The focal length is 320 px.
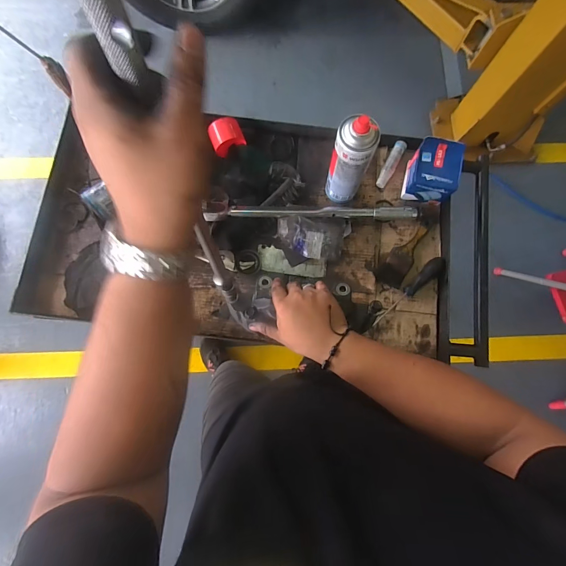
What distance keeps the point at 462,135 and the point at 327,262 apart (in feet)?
4.574

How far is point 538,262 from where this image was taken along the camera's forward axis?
143.7cm

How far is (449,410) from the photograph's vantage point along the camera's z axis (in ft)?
1.204

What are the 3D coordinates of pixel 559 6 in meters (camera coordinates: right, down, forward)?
(0.909, -0.909, 0.992)

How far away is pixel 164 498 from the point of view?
1.042 ft

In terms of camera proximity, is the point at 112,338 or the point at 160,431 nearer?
the point at 112,338

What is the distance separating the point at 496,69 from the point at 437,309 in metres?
1.298

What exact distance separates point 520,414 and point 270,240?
0.480 meters

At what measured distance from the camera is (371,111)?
1735mm

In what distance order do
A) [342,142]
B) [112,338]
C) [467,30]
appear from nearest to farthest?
[112,338]
[342,142]
[467,30]

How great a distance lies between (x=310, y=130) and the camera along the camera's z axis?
66.7 cm

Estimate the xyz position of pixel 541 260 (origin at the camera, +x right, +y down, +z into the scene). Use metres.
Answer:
(1.200, -0.112, 1.438)

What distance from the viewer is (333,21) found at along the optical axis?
1648 mm

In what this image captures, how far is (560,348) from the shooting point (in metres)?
1.220

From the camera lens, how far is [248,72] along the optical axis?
5.426ft

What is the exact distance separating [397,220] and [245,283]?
341 mm

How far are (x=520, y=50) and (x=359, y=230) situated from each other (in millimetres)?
1200

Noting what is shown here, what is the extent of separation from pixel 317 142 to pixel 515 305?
1.254 metres

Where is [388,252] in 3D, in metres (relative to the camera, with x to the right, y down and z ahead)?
(0.218, -0.064, 0.647)

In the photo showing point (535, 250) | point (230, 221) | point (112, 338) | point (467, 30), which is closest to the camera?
point (112, 338)

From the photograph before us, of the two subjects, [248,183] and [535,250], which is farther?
[535,250]

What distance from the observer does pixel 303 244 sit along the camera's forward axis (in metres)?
0.613

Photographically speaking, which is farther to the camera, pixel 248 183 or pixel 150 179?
pixel 248 183
